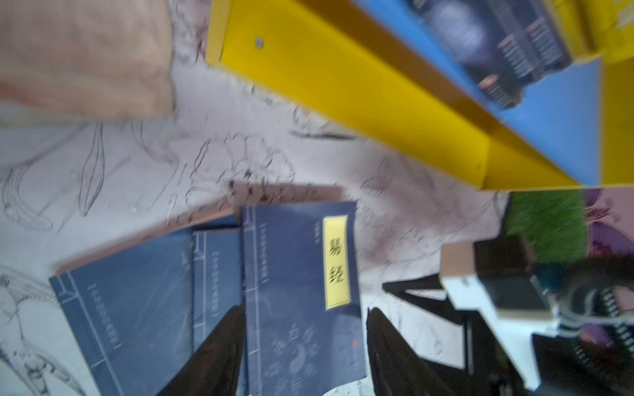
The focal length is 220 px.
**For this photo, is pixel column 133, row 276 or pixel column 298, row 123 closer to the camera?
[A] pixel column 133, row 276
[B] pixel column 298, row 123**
A

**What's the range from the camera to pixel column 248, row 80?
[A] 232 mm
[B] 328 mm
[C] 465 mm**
A

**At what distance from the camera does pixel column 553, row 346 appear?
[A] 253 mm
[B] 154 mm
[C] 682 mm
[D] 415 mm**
B

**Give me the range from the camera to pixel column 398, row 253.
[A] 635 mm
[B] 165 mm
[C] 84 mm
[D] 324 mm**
D

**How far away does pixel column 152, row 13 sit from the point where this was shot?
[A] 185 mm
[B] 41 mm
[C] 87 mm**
A

